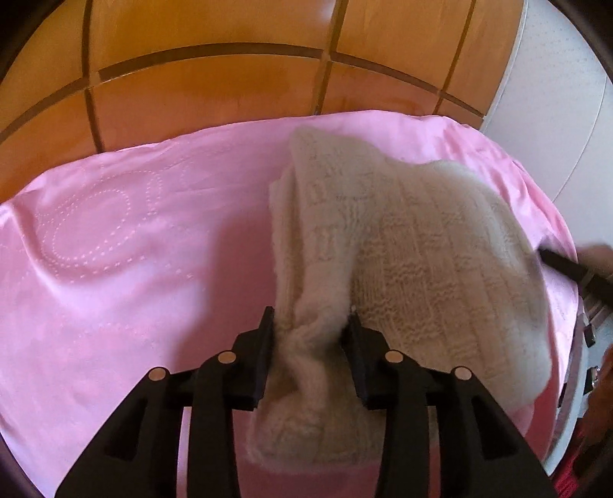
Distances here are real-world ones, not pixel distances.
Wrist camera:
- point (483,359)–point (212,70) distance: 17 inches
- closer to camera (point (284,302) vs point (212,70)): point (284,302)
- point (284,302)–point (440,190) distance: 6 inches
